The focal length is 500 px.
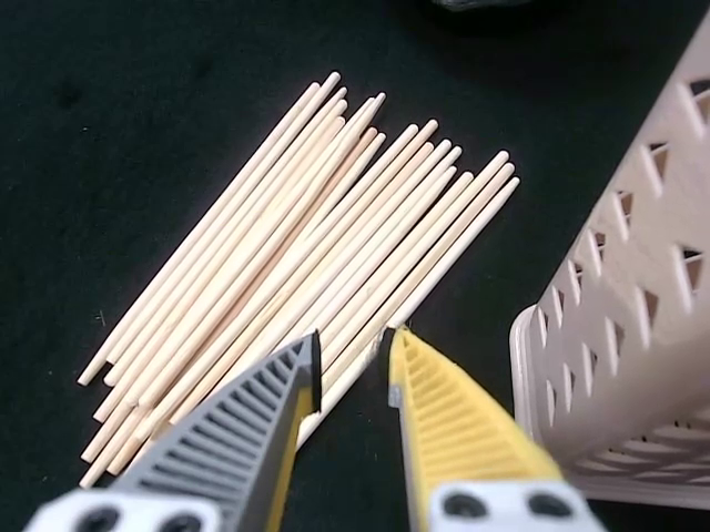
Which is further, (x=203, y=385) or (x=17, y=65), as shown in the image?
(x=17, y=65)

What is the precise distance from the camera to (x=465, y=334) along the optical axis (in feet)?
0.691

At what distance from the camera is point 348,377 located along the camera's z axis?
0.200 metres

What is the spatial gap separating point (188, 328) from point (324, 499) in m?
0.087

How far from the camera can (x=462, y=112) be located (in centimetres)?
28.0

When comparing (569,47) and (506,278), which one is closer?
(506,278)

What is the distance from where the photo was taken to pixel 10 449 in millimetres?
188

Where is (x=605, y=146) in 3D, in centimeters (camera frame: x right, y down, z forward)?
(13.2, -6.3, 26.5)

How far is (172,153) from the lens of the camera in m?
0.269

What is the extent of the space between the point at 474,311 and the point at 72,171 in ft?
0.707

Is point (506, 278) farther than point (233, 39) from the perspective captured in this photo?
No

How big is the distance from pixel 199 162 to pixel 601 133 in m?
0.215

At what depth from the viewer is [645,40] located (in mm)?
307

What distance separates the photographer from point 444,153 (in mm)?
263

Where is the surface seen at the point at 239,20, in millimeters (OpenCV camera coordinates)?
(-76, -162, 332)

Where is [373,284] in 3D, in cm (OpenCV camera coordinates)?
(0.9, 0.8, 21.9)

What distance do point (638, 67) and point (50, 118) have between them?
34.1 centimetres

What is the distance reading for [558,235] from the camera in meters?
0.237

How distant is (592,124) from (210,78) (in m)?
0.221

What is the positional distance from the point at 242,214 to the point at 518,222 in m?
0.133

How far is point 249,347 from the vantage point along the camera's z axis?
206 millimetres
